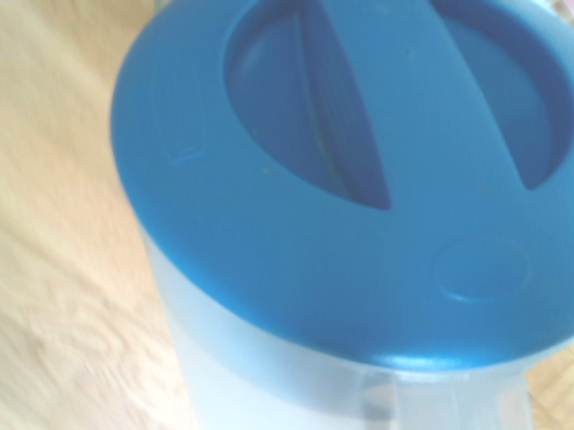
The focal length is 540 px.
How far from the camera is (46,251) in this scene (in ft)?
1.230

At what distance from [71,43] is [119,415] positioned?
0.881ft

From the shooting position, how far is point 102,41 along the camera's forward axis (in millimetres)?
352

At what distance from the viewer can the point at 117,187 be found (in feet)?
1.237

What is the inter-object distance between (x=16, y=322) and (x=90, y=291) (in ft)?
0.171

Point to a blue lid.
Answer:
(360, 179)

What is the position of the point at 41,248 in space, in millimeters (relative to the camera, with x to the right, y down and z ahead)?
(-168, 26, 374)

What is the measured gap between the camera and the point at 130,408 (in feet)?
1.358

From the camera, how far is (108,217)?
0.380 meters

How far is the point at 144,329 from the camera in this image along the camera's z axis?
0.404 metres

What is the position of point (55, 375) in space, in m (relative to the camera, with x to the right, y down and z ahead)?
(-0.167, 0.119, 0.395)

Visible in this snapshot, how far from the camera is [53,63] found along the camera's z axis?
347 mm

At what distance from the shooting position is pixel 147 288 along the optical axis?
1.306 feet

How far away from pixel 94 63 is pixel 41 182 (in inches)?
3.40

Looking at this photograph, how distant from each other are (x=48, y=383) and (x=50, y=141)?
17.4cm
